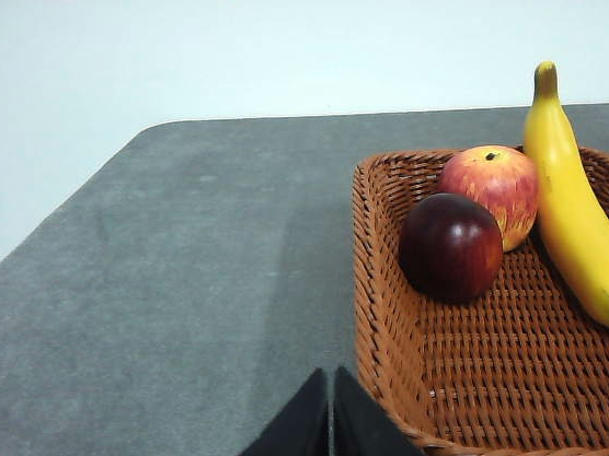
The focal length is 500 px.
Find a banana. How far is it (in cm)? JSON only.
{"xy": [606, 276], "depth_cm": 27.9}
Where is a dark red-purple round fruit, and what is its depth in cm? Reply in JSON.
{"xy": [450, 246], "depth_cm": 28.9}
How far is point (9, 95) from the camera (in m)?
0.688
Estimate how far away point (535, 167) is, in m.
0.350
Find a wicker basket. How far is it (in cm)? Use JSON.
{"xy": [536, 404], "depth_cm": 25.0}
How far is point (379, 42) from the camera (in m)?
0.649
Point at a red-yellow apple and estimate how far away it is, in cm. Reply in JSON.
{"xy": [494, 175], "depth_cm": 32.7}
